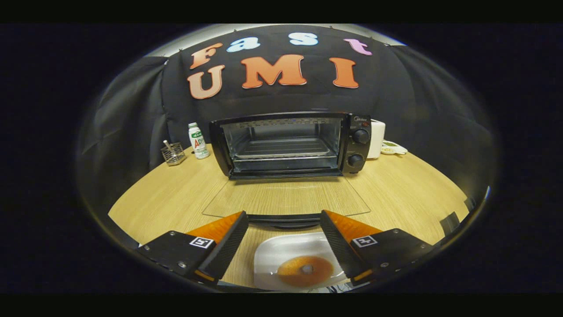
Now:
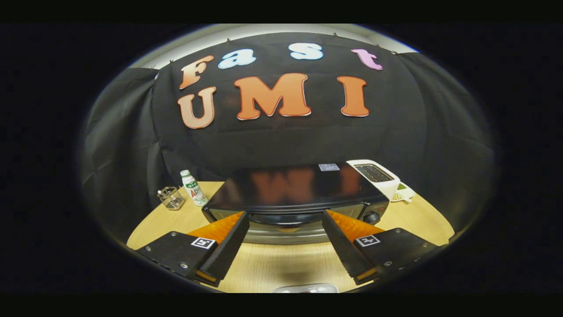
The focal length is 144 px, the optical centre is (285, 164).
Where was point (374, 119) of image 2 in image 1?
[363, 91]
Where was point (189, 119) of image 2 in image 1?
[197, 91]
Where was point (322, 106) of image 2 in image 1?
[316, 79]
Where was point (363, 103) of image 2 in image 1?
[353, 78]
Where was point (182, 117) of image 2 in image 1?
[191, 90]
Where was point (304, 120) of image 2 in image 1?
[300, 88]
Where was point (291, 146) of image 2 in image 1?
[288, 112]
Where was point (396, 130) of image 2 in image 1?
[386, 103]
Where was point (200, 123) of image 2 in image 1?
[207, 94]
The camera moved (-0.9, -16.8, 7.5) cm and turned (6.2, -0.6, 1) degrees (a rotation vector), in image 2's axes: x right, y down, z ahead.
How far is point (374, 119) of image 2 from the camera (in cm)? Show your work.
In image 1: (363, 91)
Lens distortion: too large to triangulate
Estimated depth ≈ 71.1 cm
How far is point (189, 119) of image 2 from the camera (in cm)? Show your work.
In image 1: (197, 91)
Lens distortion: too large to triangulate
Estimated depth ≈ 76.7 cm
